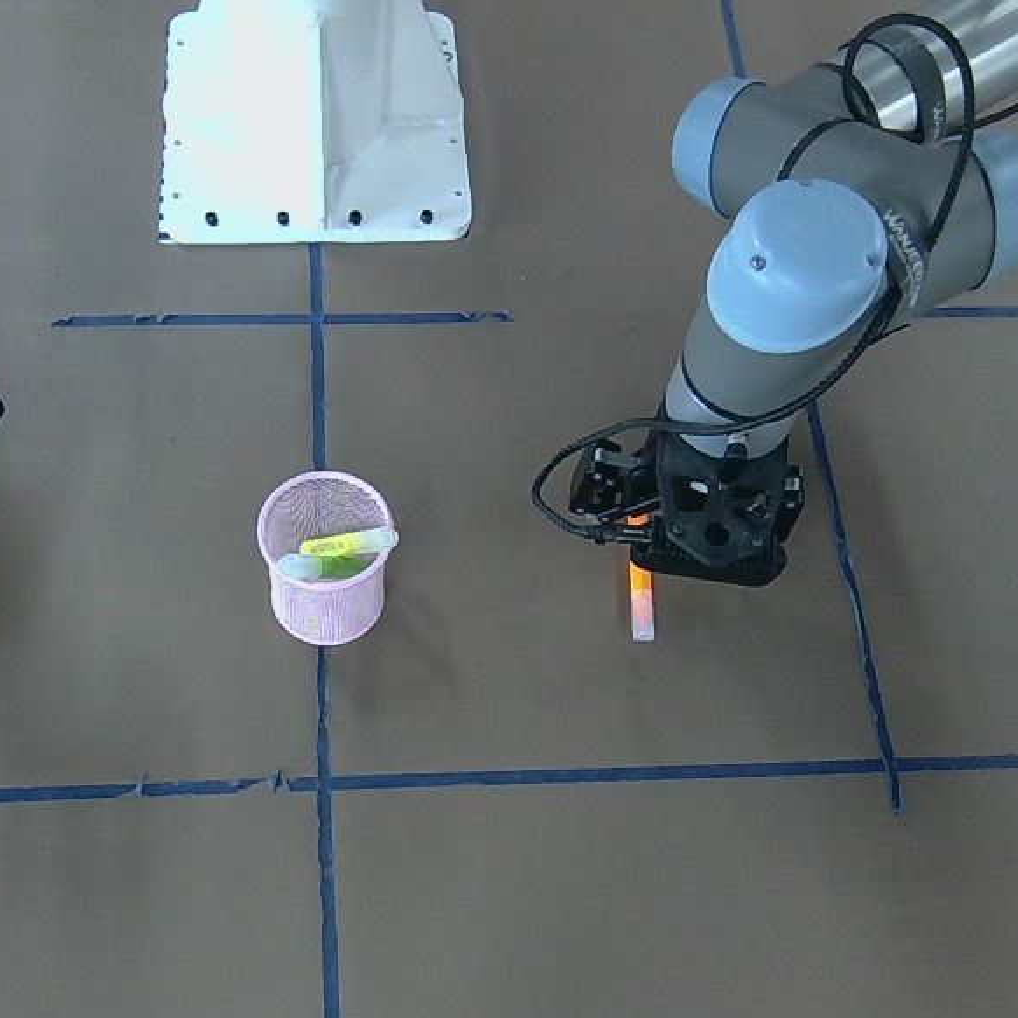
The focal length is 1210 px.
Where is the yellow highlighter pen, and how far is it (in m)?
(334, 544), 0.841 m
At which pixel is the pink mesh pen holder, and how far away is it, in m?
(303, 508), 0.857 m
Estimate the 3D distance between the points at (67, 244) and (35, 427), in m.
0.182
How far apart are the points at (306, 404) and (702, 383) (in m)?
0.393
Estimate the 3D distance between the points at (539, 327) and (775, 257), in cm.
44.9
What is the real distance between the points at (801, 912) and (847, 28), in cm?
85.8
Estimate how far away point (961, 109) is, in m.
0.729
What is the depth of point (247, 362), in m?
0.973
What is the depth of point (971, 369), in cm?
100.7
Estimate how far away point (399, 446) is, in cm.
95.2
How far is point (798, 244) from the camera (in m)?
0.568
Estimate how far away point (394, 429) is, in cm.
95.8
